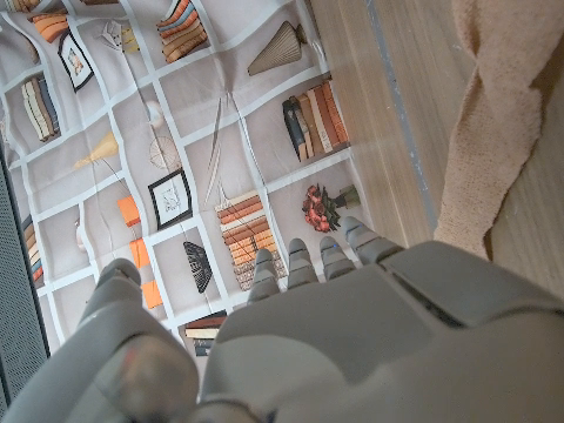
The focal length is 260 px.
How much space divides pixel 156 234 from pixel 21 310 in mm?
1123

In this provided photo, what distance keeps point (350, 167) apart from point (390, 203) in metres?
0.17

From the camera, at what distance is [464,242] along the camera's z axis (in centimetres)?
22.6

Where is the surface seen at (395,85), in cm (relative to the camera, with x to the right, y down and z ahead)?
(11.3, -11.7, 28.0)

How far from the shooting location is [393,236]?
0.43 metres

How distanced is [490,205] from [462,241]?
53 millimetres

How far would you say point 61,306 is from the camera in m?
0.61

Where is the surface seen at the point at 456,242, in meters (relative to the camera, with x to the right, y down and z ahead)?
(0.146, 0.025, 0.238)

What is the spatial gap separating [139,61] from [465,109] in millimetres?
653

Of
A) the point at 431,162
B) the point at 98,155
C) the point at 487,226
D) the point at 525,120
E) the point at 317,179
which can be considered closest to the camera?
the point at 525,120

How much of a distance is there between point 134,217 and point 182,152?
188 millimetres

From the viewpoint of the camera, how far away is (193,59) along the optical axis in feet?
1.90

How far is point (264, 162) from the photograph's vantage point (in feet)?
1.86

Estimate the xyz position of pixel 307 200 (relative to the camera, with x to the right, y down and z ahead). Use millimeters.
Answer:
(50, -21, 559)

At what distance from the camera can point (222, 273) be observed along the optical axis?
57.1 centimetres

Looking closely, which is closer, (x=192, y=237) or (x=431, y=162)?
(x=431, y=162)

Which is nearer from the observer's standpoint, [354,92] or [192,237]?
[354,92]

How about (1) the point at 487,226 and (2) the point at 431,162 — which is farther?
(2) the point at 431,162

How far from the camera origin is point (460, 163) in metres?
0.19

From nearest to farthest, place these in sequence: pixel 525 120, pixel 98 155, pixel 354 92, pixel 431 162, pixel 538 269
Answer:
pixel 525 120 → pixel 538 269 → pixel 431 162 → pixel 354 92 → pixel 98 155

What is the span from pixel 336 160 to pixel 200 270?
1.214 ft

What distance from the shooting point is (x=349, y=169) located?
553 millimetres

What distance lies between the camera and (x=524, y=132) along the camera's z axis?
0.14 metres
